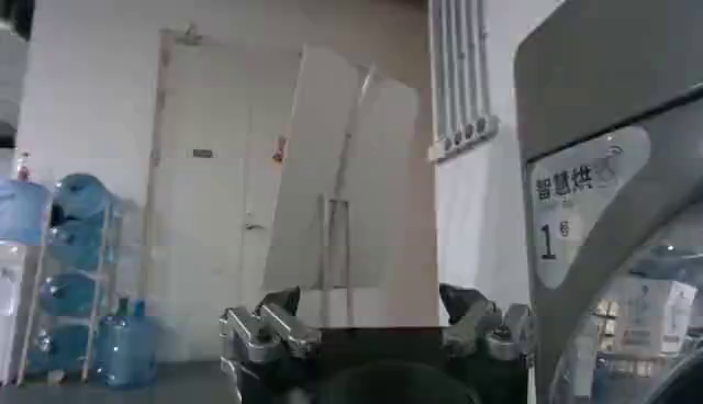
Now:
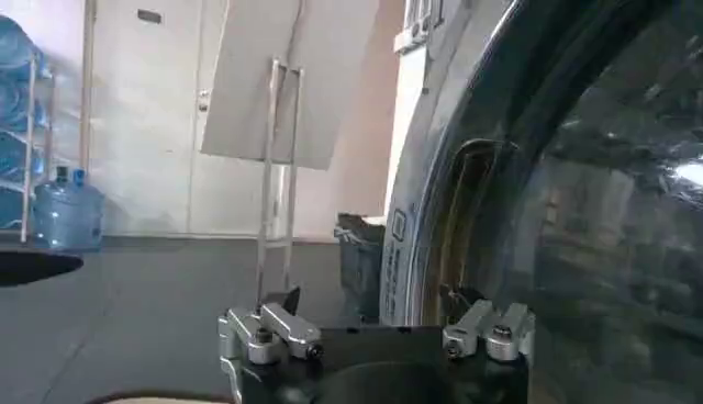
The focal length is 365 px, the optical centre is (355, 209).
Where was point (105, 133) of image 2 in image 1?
[163, 262]
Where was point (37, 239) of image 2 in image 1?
[97, 375]
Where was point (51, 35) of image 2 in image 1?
[122, 181]
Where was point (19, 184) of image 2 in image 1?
[85, 320]
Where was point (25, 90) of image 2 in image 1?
[99, 232]
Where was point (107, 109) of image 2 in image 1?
[164, 239]
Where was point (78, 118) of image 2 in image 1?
[140, 251]
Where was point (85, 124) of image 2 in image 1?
[145, 256]
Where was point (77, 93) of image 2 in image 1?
[140, 228]
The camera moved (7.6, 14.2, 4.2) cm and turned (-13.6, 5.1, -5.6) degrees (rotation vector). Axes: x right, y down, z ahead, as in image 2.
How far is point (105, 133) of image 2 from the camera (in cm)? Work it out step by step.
In image 1: (163, 262)
Lens distortion: small
With the camera's turn undone = (163, 262) rotated by (13.6, -5.1, 5.6) degrees = (119, 154)
Parallax in y = 154 − 133 = 21 px
Pixels from centre = 154 − 209 = -55 px
Depth = (focal length × move down − pixels from centre × move ahead) ÷ parallax = (365 × 14.2 − (-55) × 4.2) ÷ 21 = (5183 − (-231)) ÷ 21 = 5414 ÷ 21 = 257.8 cm
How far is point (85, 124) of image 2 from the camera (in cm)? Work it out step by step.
In image 1: (145, 256)
Lens distortion: small
With the camera's turn undone = (145, 256) rotated by (13.6, -5.1, 5.6) degrees = (99, 145)
Parallax in y = 145 − 124 = 21 px
Pixels from centre = 145 − 209 = -64 px
Depth = (focal length × move down − pixels from centre × move ahead) ÷ parallax = (365 × 14.2 − (-64) × 4.2) ÷ 21 = (5183 − (-268.8)) ÷ 21 = 5451.8 ÷ 21 = 259.6 cm
